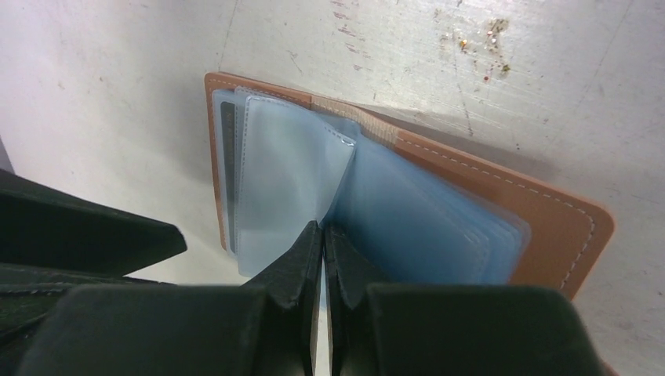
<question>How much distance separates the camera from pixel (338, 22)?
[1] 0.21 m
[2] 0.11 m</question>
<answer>2</answer>
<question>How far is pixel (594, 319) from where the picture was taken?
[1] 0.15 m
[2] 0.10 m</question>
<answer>2</answer>
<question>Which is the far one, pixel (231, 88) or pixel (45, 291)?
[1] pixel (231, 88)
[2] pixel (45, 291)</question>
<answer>1</answer>
